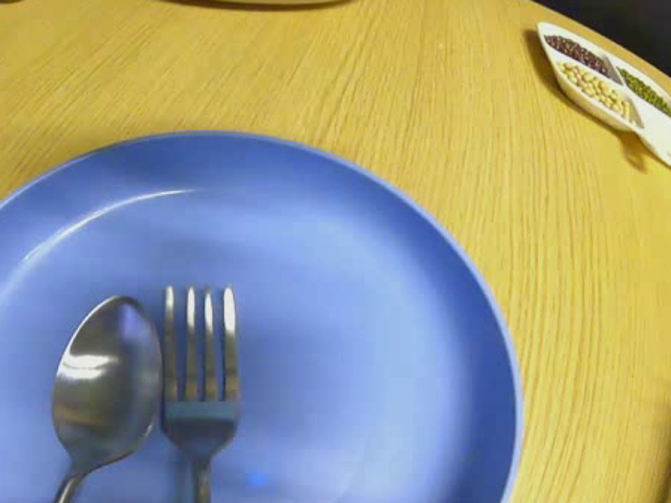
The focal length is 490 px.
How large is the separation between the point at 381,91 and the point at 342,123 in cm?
4.7

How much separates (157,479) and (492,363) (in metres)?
0.124

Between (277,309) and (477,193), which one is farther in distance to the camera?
(477,193)

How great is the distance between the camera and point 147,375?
14.8 centimetres

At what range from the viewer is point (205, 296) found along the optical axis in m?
0.170

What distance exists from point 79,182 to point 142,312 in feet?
0.213

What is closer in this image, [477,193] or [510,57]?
[477,193]

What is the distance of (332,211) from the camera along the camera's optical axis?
198mm

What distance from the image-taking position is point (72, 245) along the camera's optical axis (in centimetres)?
17.0

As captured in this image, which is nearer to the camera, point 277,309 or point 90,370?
point 90,370

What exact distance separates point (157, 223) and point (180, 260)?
0.068ft

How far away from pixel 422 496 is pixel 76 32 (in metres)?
0.368

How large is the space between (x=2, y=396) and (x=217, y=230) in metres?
0.109

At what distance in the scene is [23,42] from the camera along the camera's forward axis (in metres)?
0.269

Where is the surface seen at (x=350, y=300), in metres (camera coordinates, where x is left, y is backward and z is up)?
(-0.006, -0.184, -0.021)

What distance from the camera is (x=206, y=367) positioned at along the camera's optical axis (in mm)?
152

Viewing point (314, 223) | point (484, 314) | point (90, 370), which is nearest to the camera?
point (90, 370)

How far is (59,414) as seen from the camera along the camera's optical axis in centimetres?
13.4

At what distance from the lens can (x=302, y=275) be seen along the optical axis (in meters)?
0.186

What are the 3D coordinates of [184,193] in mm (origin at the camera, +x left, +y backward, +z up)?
(59, -192, 29)

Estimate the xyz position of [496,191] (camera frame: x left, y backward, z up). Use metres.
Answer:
(-0.085, -0.248, 0.039)

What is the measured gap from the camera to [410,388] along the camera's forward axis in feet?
0.551

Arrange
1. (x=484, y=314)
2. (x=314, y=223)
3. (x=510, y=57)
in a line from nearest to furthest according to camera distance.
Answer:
(x=484, y=314)
(x=314, y=223)
(x=510, y=57)
